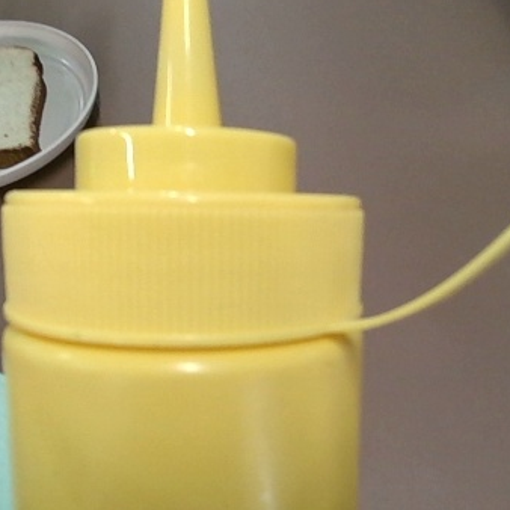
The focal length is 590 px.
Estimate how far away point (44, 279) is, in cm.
8.1
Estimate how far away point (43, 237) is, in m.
0.080
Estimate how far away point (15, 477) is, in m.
0.092
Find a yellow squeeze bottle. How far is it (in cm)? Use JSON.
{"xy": [183, 379], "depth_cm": 7.8}
